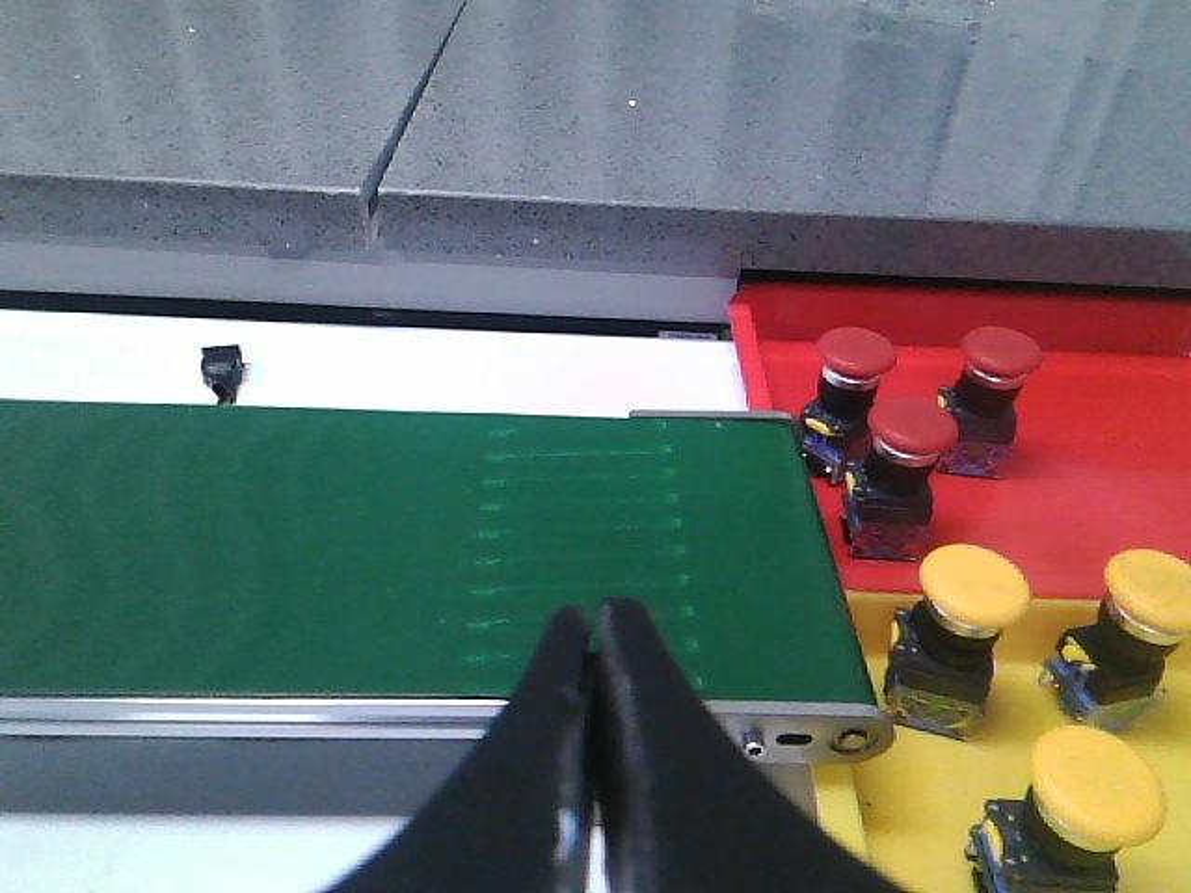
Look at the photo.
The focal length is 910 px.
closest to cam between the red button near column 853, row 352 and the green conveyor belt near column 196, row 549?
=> the green conveyor belt
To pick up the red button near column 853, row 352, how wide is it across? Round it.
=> 3 centimetres
